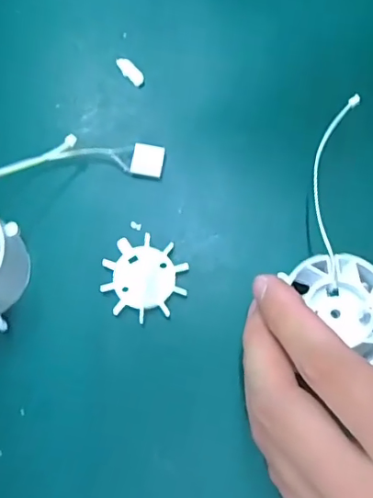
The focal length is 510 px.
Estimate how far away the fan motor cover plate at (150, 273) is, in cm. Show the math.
Endpoints: (144, 239), (144, 318)
Actual size ≈ 3.8 cm
Size in the image = 318 - 239 = 79 px
Depth = focal length × actual size / size in the image = 510 × 3.8 / 79 = 24.5 cm
